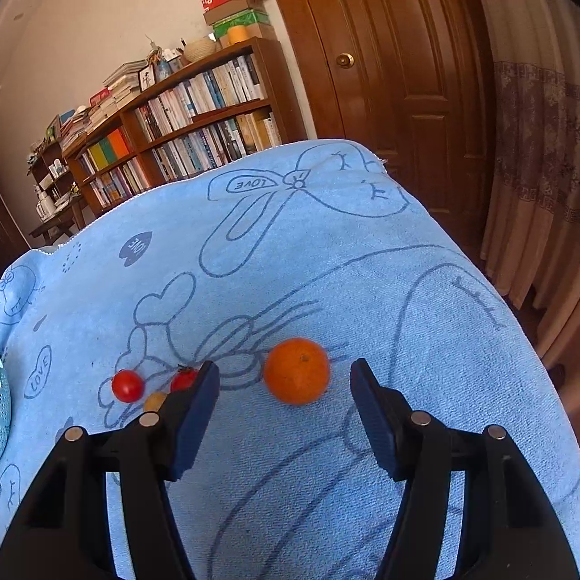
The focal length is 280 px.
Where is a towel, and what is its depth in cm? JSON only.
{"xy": [273, 246], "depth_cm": 26.6}
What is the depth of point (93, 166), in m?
1.431
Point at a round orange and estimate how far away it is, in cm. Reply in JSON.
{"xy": [296, 373], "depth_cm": 14.4}
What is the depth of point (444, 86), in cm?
72.4
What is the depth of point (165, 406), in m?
0.080
